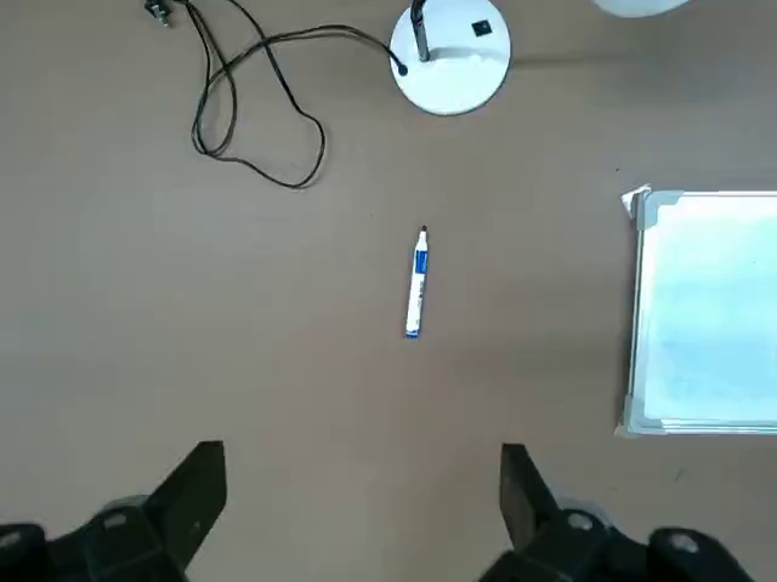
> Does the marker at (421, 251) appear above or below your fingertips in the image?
above
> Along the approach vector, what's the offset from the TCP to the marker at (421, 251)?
16.9 inches
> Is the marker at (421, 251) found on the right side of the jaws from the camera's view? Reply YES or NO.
YES
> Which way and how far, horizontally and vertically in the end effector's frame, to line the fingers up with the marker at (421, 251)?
right by 1.5 inches, up by 2.1 inches
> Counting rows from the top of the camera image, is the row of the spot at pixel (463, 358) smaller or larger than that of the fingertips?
smaller
